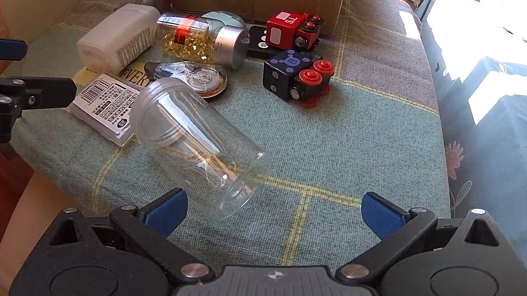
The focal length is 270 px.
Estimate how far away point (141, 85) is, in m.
0.236
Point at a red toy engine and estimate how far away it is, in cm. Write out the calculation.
Pixel: (289, 31)
Opposite edges: (266, 28), (319, 33)
Span in the image = √((319 − 266)² + (33 − 28)²) = 53 px
Actual span ≈ 5.3 cm
Distance from the camera = focal length × actual span ÷ span in the image = 270 × 5.3 ÷ 53 = 27.0 cm
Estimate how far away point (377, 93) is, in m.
0.260
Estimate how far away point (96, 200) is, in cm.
16.3
